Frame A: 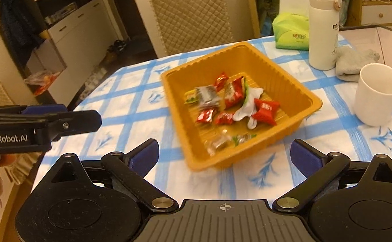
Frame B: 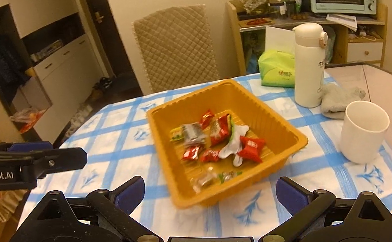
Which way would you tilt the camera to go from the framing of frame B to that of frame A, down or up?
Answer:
Down.
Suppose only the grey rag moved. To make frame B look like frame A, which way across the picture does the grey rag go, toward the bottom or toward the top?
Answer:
Toward the top.
